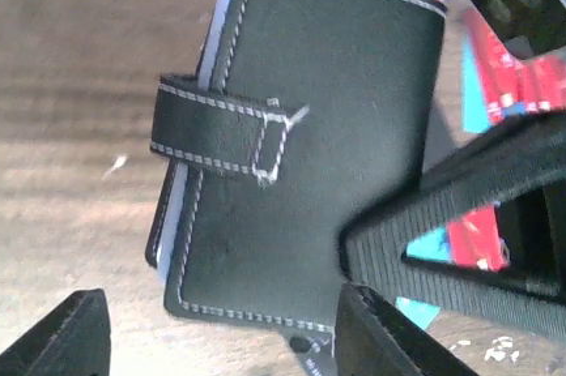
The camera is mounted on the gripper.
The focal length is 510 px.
How far left or right of the fingertips is the card holder at 303,133? Answer in a sentence.
That's 2.2 centimetres right.
The card holder at 303,133: how far above or below the gripper axis, as the wrist camera sees it? Answer in a sentence.
Jog 1.1 centimetres up.
